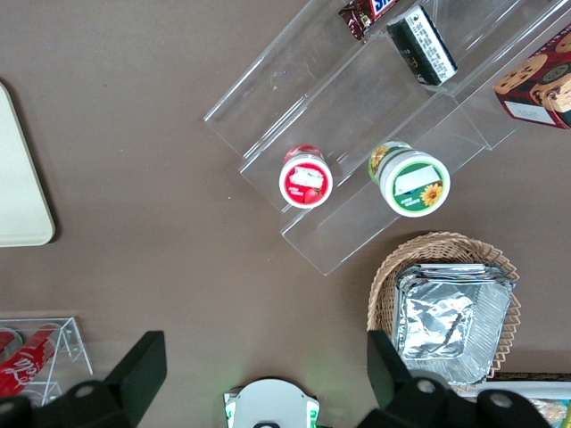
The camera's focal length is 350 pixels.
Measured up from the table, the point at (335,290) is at 0.0cm.
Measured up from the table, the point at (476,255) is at 4.1cm.
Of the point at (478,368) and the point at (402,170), the point at (402,170) is higher.
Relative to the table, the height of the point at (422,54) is 14.1cm.
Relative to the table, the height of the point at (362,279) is 0.0cm.
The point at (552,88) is 22.8cm above the table.
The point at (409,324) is 8.0cm above the table.
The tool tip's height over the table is 38.3cm.
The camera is 50.8cm above the table.
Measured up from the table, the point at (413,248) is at 5.2cm.
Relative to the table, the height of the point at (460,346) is 7.6cm.
